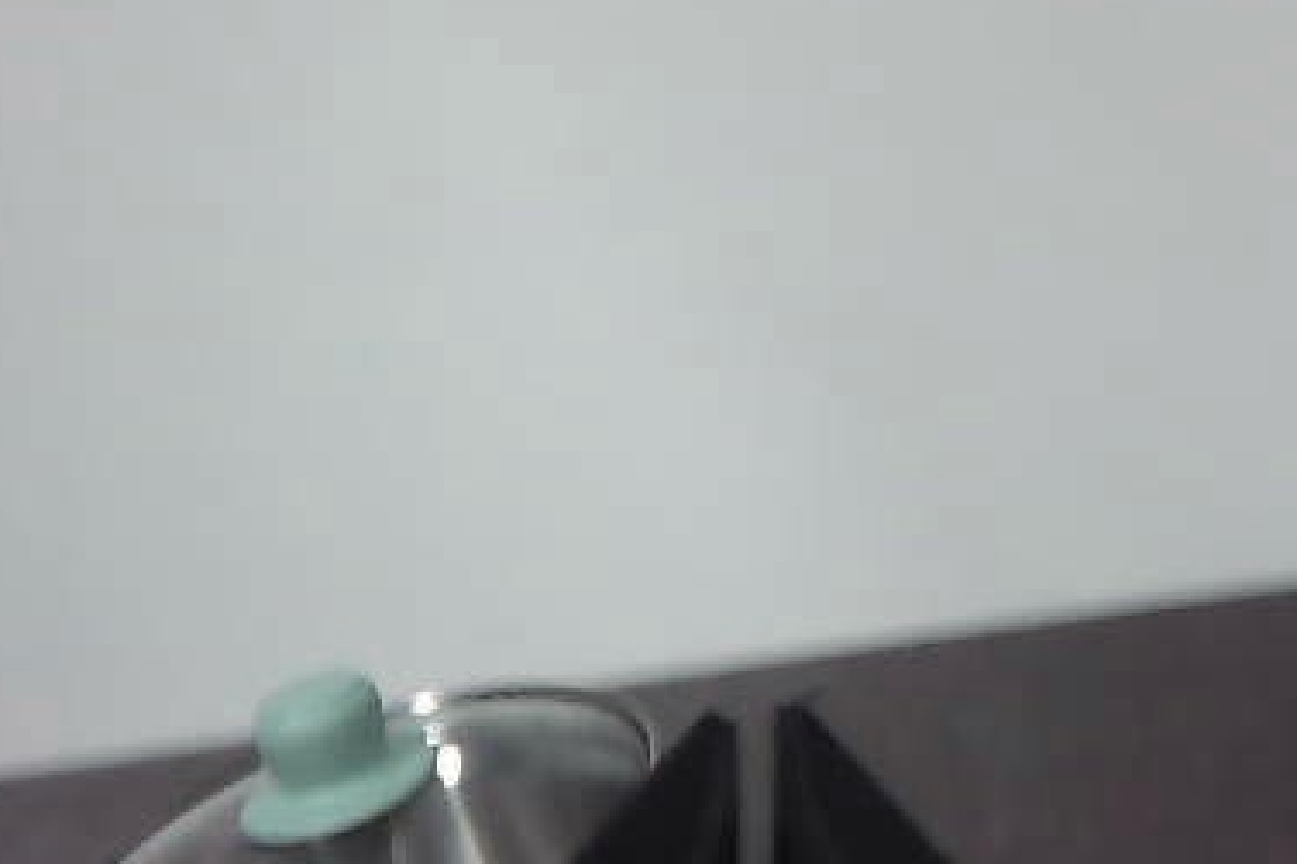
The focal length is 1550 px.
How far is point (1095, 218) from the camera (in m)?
0.734
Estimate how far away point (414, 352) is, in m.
0.829
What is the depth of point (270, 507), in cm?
87.2
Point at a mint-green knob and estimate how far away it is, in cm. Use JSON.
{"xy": [342, 765], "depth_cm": 38.2}
